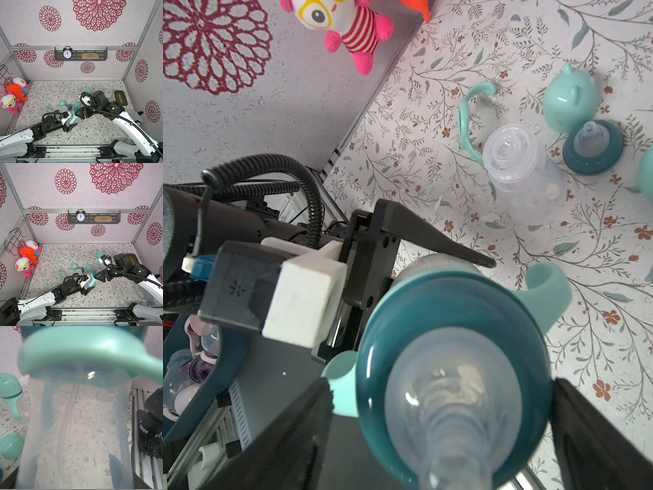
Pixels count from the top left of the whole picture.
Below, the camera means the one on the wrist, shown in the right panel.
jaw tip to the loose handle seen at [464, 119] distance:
14.7 in
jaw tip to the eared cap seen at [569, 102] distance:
14.2 in
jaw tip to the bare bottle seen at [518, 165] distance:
8.2 in
